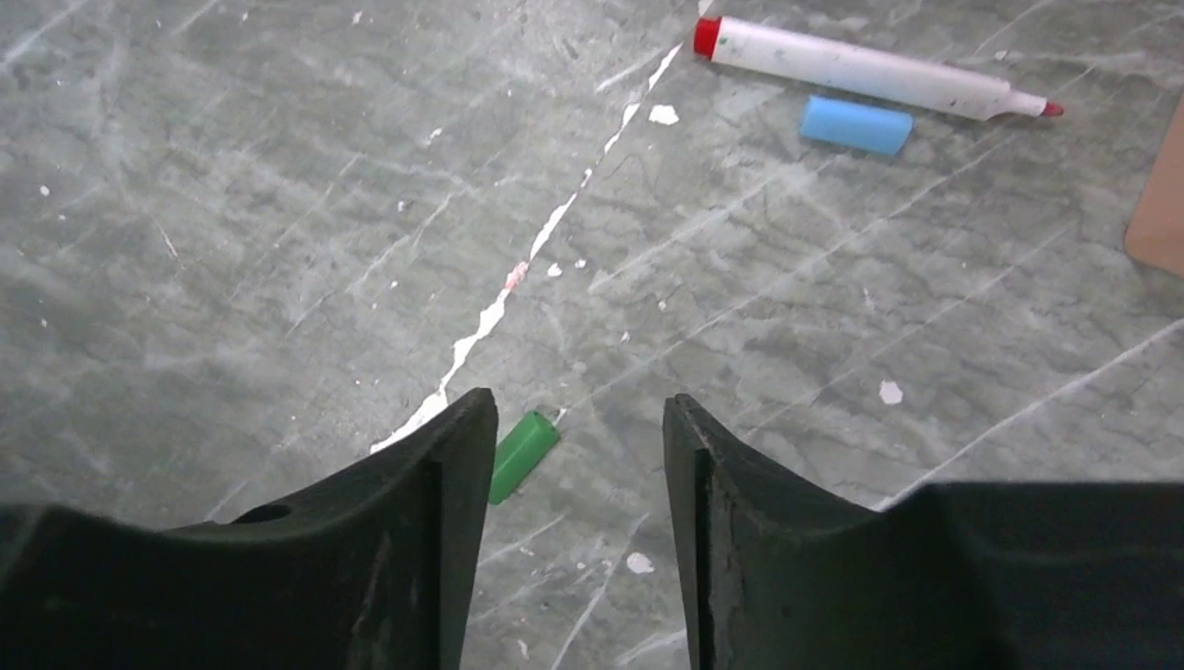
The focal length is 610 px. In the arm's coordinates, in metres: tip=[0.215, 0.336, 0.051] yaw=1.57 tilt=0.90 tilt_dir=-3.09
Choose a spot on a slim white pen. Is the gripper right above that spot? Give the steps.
Slim white pen: at (799, 56)
Where the gripper would land: (594, 395)
Offset right in the picture ~ 0.062 m
Offset up in the picture ~ 0.103 m
Picture right, in the arm's axes = (cos(yaw), sin(yaw)) = (cos(1.57), sin(1.57)) = (0.001, 1.000)
Picture up, in the arm's axes = (-sin(yaw), cos(yaw)) = (-1.000, 0.001)
Move = offset right * picture right + offset up * picture up = 0.062 * (0.001, 1.000) + 0.103 * (-1.000, 0.001) = (-0.103, 0.062) m
New position = tip + move = (0.215, 0.336) + (-0.103, 0.062) = (0.112, 0.398) m
Distance to move = sqrt((-0.103)**2 + 0.062**2) = 0.120 m
Lined up (within 0.02 m)? 0.120 >= 0.02, so no
